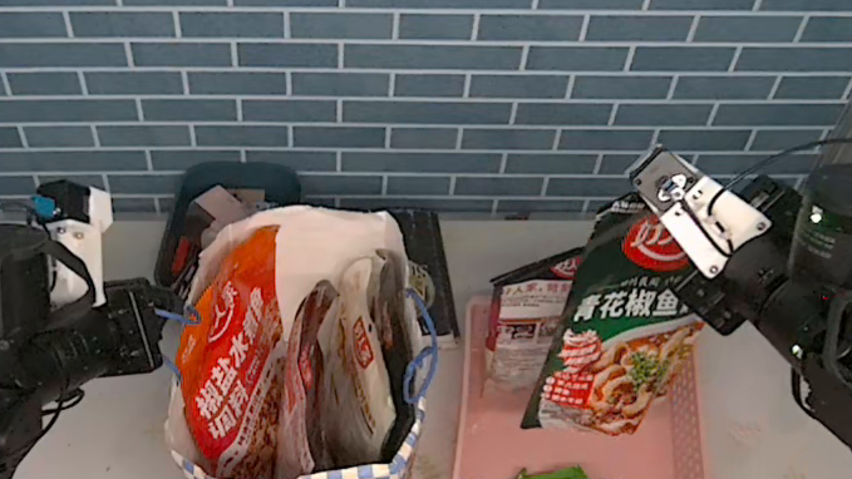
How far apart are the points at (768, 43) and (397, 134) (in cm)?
44.6
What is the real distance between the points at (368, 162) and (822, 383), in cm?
76.7
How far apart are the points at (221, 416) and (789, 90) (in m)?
0.806
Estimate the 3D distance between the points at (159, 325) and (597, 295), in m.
0.358
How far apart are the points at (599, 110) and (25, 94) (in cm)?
70.7
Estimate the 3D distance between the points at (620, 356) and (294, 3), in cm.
52.6
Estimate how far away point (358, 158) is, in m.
1.210
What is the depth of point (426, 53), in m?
1.088
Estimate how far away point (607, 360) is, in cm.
80.2
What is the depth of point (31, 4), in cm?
102.9
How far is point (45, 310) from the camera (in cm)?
59.2
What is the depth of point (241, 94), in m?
1.133
